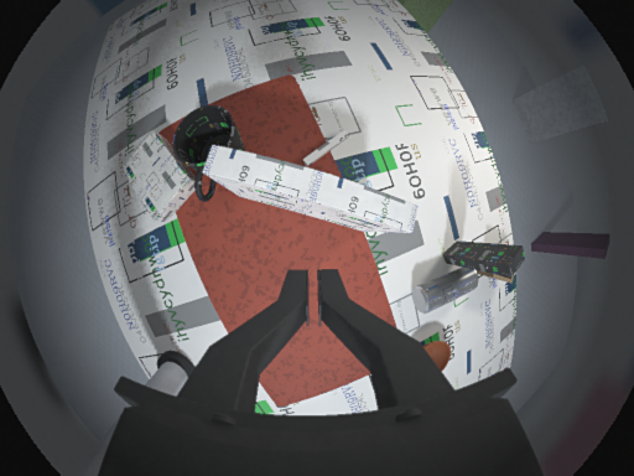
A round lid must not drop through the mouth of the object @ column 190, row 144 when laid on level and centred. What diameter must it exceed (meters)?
0.083 m.
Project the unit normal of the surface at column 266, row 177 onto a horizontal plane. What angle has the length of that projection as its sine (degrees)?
0°.
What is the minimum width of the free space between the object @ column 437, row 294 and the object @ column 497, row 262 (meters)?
0.012 m.
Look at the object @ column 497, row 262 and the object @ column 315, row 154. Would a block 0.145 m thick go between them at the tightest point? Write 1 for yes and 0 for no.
1
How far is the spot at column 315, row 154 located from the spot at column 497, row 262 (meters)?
0.324 m.
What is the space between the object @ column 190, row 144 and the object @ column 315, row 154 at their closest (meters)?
0.095 m.
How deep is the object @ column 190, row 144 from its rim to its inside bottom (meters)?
0.087 m.
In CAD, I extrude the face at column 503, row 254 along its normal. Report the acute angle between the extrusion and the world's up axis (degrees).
90°.
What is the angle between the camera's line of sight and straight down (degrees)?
7°.
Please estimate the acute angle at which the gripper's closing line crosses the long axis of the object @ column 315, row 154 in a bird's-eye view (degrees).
39°.
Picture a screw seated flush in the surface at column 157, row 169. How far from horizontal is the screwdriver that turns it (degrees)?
90°.
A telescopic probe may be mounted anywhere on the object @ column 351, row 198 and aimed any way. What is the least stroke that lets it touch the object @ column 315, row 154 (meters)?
0.047 m.
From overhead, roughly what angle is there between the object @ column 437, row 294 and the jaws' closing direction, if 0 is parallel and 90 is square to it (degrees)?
13°.
